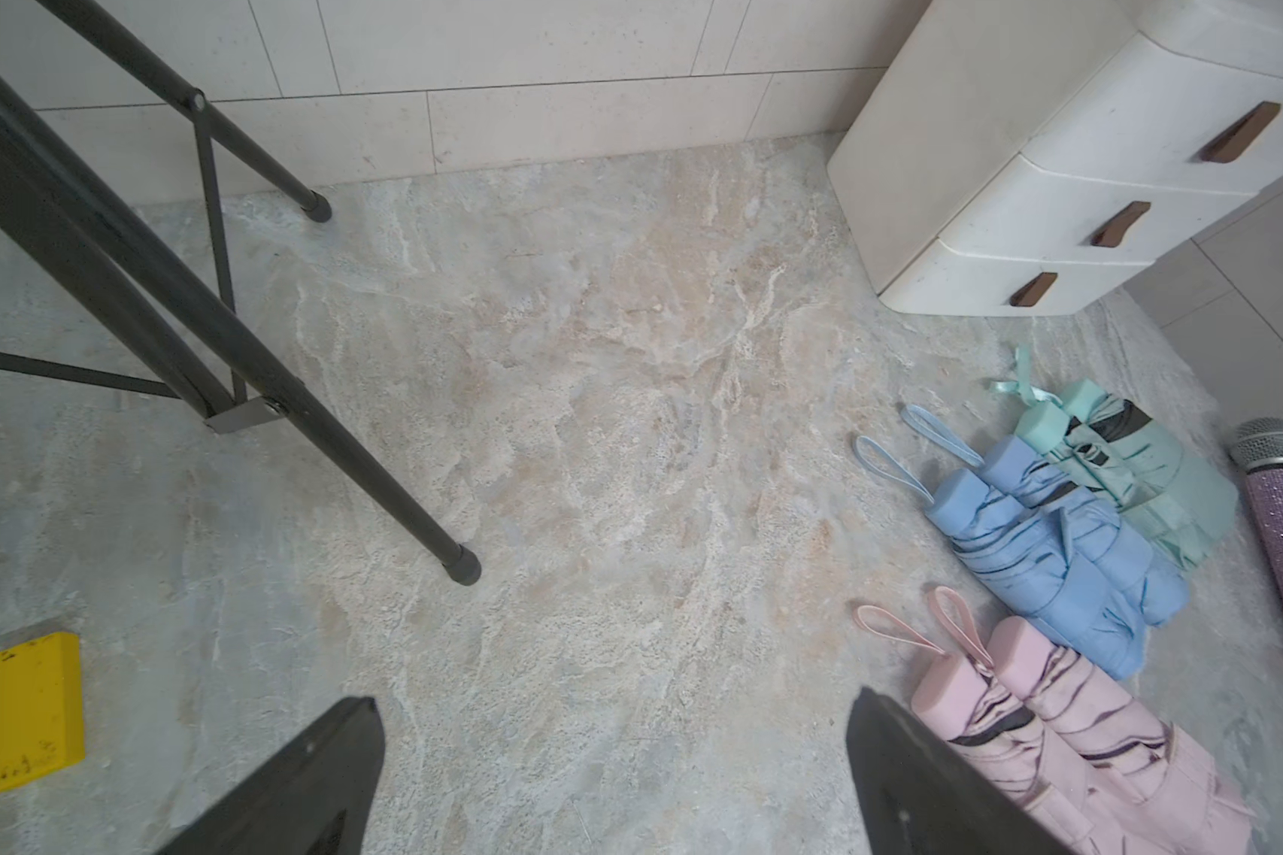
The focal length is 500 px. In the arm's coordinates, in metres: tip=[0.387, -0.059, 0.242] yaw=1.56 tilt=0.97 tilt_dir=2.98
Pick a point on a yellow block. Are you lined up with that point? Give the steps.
Yellow block: pixel (33, 721)
Going straight down, the gripper lands at: (531, 710)
Gap right in the image ≈ -0.236 m
Gap up in the image ≈ -0.005 m
Image right, in the arm's axes = (cos(yaw), sin(yaw)) = (cos(1.56), sin(1.56)) = (0.011, 1.000)
Image up, in the arm's axes = (-sin(yaw), cos(yaw)) = (-1.000, 0.011)
Move = gap right × image right + gap up × image up = -0.236 × (0.011, 1.000) + (-0.005) × (-1.000, 0.011) = (0.002, -0.236) m
New position = tip + move = (0.387, -0.059) + (0.002, -0.236) = (0.389, -0.295) m
Distance to move = √(0.002² + (-0.236)²) = 0.236 m
Lined up (within 0.02 m)? 0.236 ≥ 0.02, so no
